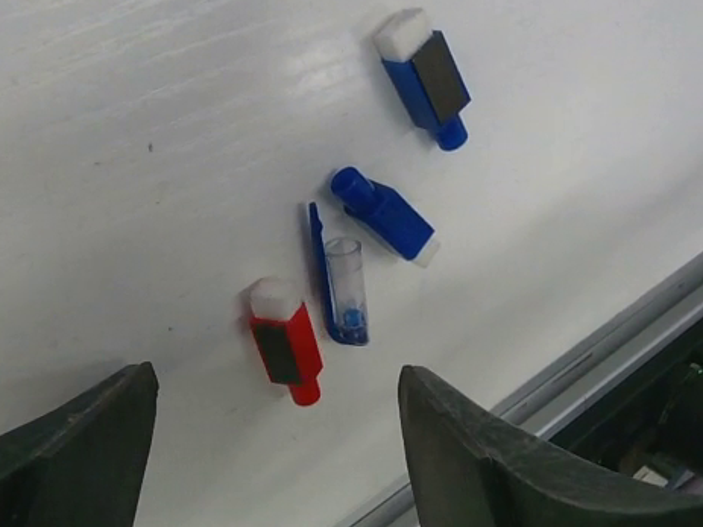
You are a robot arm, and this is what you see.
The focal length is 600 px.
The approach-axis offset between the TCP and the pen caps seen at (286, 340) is 14 mm.
